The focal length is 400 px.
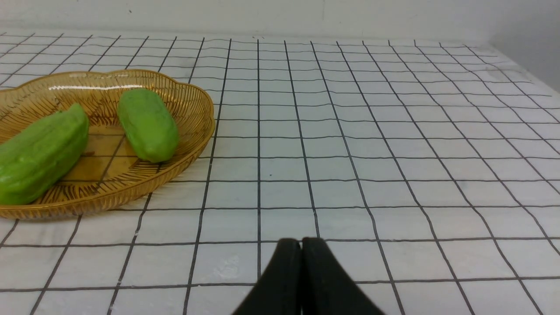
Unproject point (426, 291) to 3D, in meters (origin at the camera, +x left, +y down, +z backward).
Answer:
(-0.100, 0.092, -0.288)

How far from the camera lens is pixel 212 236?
1.055 ft

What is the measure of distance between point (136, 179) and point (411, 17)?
593mm

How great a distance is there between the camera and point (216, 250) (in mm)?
309

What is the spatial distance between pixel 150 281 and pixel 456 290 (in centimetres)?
22.0

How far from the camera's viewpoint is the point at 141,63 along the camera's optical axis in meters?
0.61

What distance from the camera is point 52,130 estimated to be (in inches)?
13.96

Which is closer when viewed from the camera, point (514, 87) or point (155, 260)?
point (155, 260)

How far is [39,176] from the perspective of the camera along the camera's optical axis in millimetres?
326

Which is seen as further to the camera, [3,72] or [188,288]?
[3,72]

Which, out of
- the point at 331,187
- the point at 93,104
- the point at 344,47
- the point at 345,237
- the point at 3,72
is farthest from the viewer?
the point at 344,47

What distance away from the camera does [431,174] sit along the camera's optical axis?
409 millimetres

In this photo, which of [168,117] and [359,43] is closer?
[168,117]

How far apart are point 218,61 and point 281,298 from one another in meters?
0.59

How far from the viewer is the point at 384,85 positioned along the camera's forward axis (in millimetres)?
587

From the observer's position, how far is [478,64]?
67.4 centimetres

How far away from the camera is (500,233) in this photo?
342 millimetres

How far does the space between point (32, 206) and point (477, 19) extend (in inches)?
30.14

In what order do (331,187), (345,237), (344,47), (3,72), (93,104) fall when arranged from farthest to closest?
(344,47) > (3,72) > (93,104) > (331,187) > (345,237)

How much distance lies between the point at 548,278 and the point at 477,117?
0.876 feet

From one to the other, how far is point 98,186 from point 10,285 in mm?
111

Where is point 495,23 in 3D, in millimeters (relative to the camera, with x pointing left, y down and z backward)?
(-387, -265, -747)

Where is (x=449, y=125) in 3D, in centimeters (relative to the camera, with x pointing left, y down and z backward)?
(-20.0, -4.8, -49.6)
